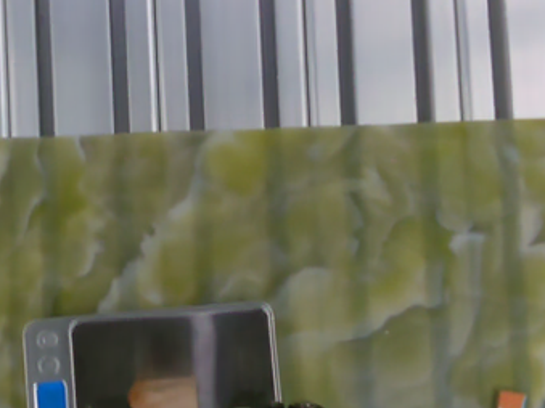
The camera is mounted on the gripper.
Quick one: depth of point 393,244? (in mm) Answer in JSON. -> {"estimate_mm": 391}
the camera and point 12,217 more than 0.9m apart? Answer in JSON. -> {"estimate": false}
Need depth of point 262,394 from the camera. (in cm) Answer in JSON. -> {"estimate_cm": 36.5}
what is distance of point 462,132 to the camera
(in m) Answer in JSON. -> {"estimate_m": 0.400}
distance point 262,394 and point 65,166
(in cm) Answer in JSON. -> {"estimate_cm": 15.7}
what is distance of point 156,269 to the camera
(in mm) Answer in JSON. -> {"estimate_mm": 377}
